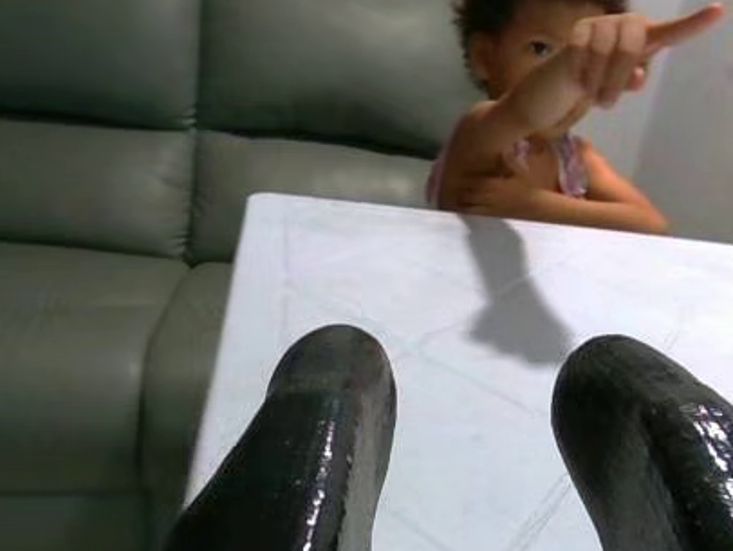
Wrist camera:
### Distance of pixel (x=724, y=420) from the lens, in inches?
around 2.8 inches

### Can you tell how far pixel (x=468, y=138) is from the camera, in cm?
around 79.4 centimetres

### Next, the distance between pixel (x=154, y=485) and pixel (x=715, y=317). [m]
around 0.669 metres

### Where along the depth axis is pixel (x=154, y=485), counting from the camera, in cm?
around 89.2 centimetres

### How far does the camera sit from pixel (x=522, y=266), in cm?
around 56.1 centimetres

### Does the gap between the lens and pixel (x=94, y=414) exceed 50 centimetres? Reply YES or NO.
YES

